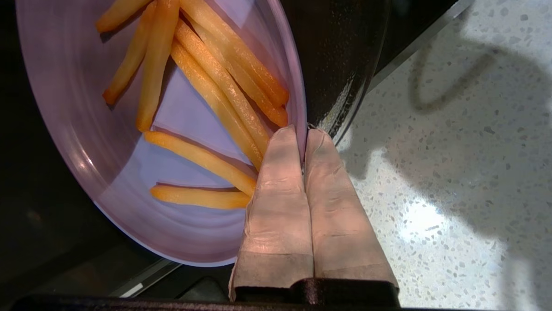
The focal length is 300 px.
farthest of the surface at (459,197) and the surface at (81,207): The surface at (81,207).
the surface at (122,92) camera distance: 20.2 centimeters.
measured depth of the surface at (142,172): 20.9 centimeters.
Euclidean distance the surface at (150,237) to the surface at (154,160): 5.2 centimeters.
